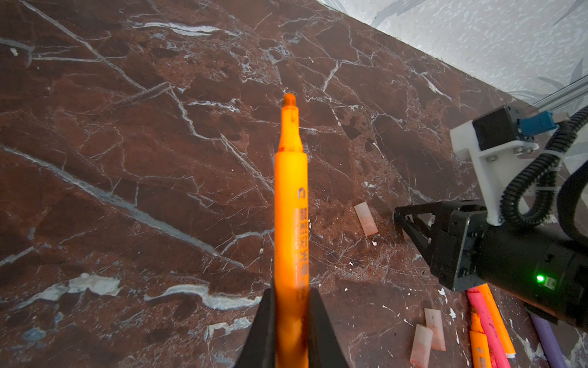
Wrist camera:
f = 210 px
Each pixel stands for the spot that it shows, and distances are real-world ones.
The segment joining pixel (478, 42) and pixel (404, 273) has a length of 56.6 cm.
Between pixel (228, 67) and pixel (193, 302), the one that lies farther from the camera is pixel (228, 67).
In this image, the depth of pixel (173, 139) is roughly 21.2 cm.
